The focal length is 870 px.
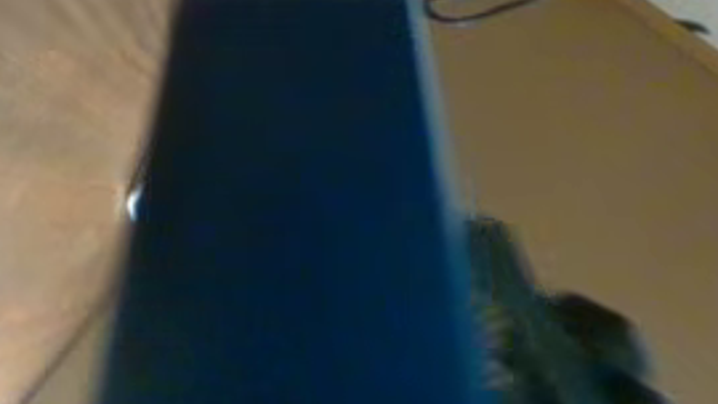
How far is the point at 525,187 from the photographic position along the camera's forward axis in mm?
953

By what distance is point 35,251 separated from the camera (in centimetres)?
50.0

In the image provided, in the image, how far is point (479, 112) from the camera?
96.2 centimetres

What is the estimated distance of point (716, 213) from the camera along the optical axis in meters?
0.96

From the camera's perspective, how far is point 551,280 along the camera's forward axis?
94.5 centimetres

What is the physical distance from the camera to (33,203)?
0.43 m

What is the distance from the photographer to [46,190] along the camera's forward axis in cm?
43.1

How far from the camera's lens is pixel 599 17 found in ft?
3.24

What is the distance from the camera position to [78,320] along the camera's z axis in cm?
82.0
